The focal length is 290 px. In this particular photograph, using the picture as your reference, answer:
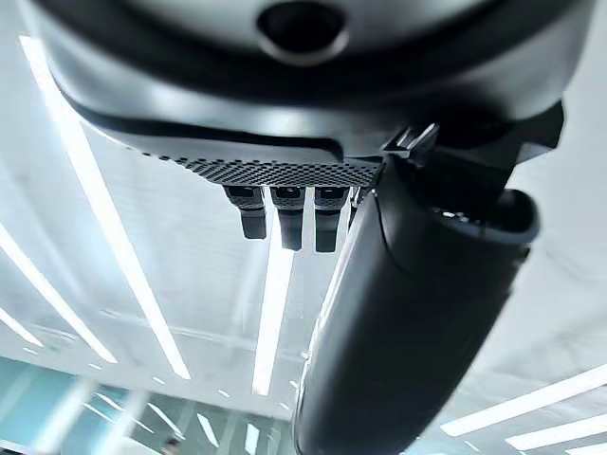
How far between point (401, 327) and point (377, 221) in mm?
25

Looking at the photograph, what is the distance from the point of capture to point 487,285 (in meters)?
0.057

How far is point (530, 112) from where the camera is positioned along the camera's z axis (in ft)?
0.180

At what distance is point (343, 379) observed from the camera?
74 mm

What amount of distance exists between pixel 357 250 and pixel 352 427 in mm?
48

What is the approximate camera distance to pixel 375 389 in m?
0.070

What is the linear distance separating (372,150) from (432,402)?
0.060 meters

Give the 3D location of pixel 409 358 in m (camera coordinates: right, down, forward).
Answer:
(0.021, 0.028, 0.067)

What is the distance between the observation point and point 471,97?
0.170 feet

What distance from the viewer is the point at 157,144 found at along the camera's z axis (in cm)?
6.4

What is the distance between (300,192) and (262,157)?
6.8 centimetres

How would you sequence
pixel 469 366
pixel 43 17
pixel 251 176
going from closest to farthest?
pixel 43 17 → pixel 469 366 → pixel 251 176

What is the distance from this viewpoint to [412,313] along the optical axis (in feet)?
0.209

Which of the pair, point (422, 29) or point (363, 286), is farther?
point (363, 286)

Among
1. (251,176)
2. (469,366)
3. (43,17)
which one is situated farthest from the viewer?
(251,176)

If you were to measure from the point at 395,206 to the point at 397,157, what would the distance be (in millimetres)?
11

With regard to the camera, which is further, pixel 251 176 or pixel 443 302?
pixel 251 176

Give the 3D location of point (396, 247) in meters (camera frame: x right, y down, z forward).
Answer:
(0.017, 0.002, 0.059)

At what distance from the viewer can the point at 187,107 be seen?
2.16 inches

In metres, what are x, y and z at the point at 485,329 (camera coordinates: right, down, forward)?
(0.036, 0.020, 0.062)

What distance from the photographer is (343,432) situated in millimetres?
76

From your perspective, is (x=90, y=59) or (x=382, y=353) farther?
(x=382, y=353)
